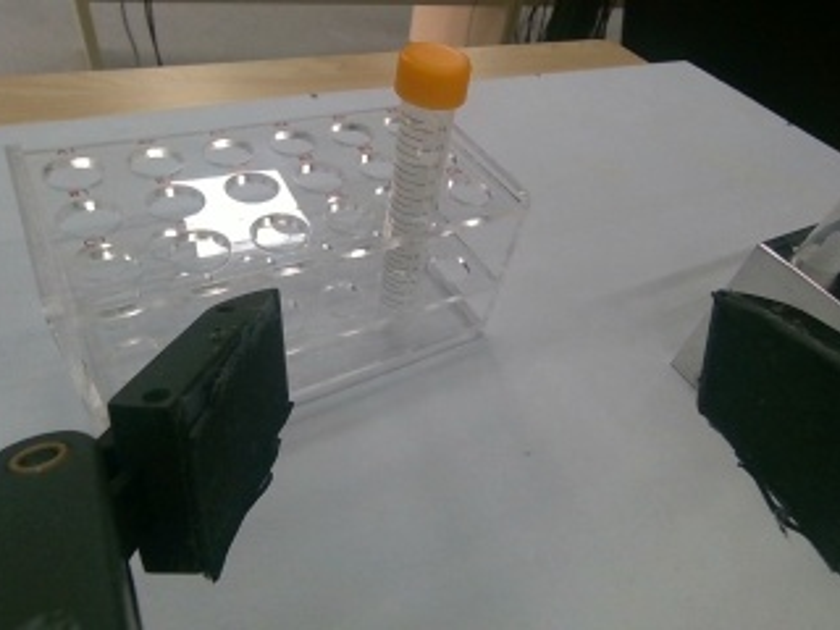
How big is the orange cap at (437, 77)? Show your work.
Physical size ~ 2.0 cm
Edges: (396, 69), (468, 83)
Size in the image = sqrt((468 - 396)**2 + (83 - 69)**2) = 73 px
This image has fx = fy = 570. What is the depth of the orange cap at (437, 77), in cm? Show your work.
Depth = focal length * physical size / size in the image = 570 * 2.0 / 73 = 15.6 cm
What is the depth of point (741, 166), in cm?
42.3
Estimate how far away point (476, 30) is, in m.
1.72
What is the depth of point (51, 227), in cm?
15.7
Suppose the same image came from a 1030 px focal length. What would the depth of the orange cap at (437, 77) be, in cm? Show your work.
Depth = focal length * physical size / size in the image = 1030 * 2.0 / 73 = 28.2 cm
